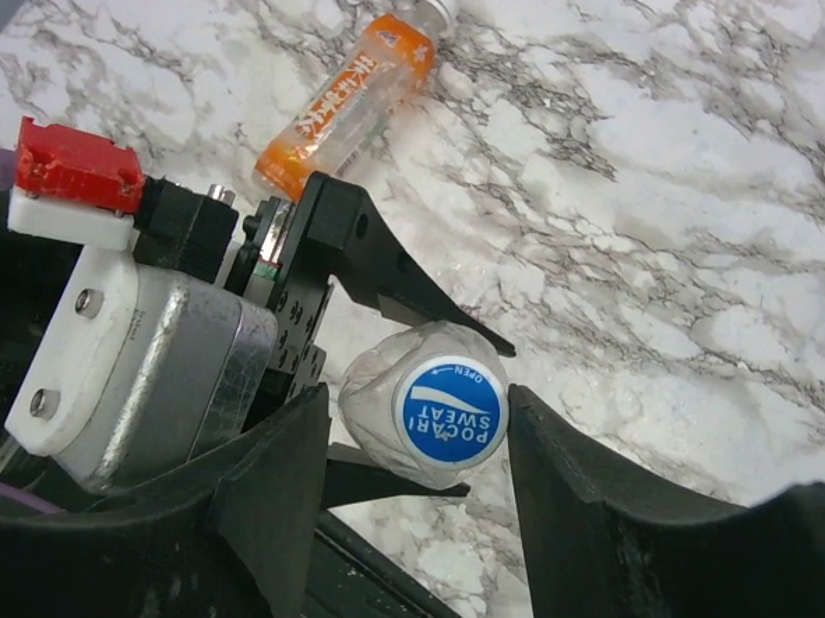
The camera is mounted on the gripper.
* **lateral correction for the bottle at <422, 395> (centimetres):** 0.2 to the right
